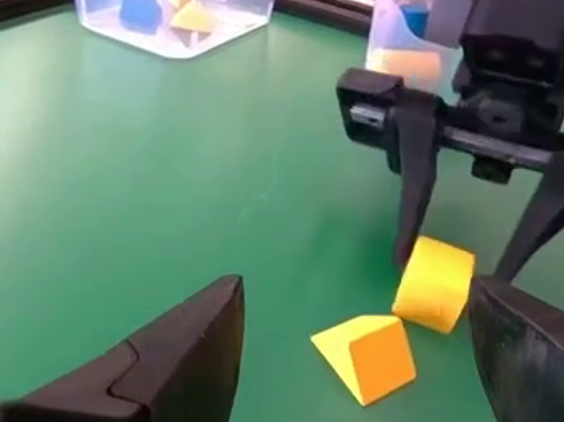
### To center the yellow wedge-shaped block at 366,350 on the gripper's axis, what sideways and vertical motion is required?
right 1.1 centimeters, down 7.2 centimeters

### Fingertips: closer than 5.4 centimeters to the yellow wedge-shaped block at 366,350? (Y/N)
N

